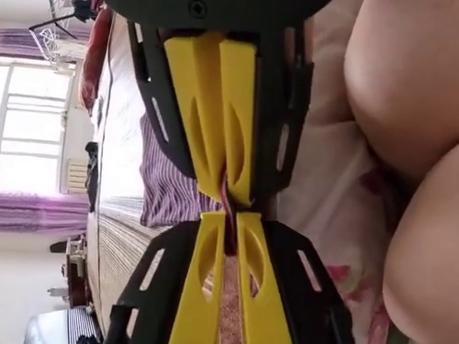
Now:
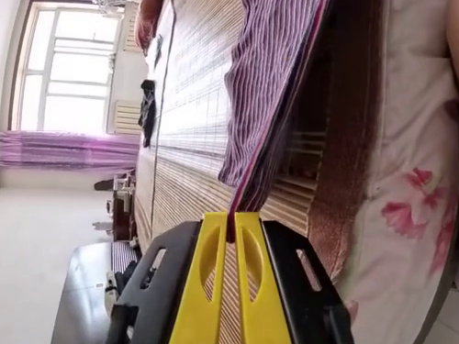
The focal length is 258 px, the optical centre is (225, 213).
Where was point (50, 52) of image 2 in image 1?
[4, 109]
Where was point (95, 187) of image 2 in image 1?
[51, 249]
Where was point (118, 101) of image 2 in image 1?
[71, 160]
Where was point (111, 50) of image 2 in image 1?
[63, 108]
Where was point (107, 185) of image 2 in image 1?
[62, 247]
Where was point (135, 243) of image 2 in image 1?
[91, 309]
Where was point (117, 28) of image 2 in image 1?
[69, 85]
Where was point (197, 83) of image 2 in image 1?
[125, 152]
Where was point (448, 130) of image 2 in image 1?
[367, 208]
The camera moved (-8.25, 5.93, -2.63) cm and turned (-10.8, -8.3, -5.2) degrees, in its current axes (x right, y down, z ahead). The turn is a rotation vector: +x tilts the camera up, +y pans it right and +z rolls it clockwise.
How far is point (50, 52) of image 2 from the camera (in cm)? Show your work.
Match in image 1: (4, 109)
Lens distortion: too large to triangulate
Depth by eye ≈ 309.6 cm
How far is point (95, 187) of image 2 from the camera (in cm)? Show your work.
Match in image 1: (51, 249)
Lens distortion: too large to triangulate
Depth by eye ≈ 382.7 cm
